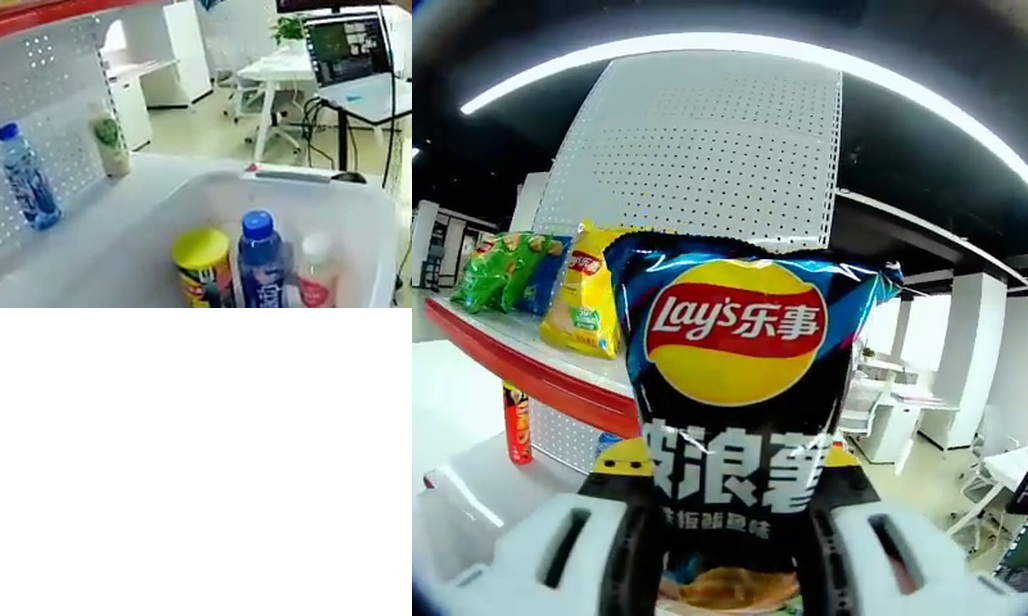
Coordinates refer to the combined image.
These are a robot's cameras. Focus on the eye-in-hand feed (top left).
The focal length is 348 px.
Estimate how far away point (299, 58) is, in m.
2.515
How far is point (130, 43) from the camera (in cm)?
454.4
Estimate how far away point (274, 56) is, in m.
2.723
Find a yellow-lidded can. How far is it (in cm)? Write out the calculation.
Pixel: (207, 290)
Edges: (186, 299), (233, 285)
Apparent size = √((233 - 186)² + (299 - 285)²) = 49 px
Actual size ≈ 6.1 cm
Depth = focal length × actual size / apparent size = 348 × 6.1 / 49 = 43.3 cm
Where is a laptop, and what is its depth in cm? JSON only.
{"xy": [350, 52], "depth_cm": 97.6}
